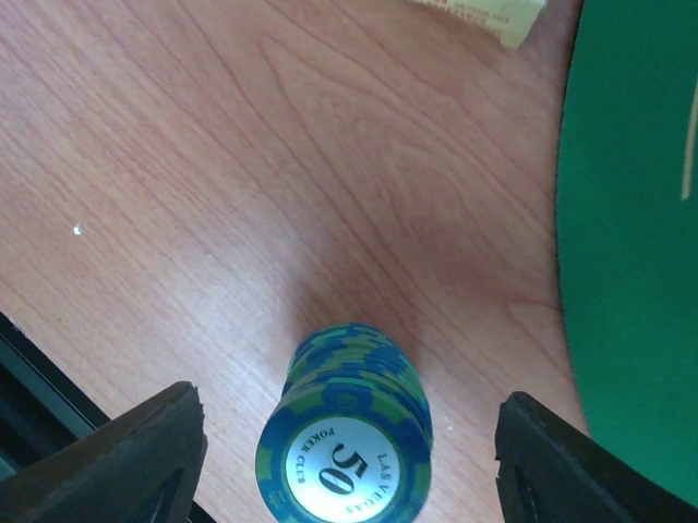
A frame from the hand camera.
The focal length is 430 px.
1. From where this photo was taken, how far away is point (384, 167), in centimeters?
12.9
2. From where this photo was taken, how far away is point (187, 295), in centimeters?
13.8
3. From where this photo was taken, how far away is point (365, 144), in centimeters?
12.9
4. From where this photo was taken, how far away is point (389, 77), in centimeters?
12.6
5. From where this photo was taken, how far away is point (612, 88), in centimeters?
12.0
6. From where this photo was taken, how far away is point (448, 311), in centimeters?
13.3
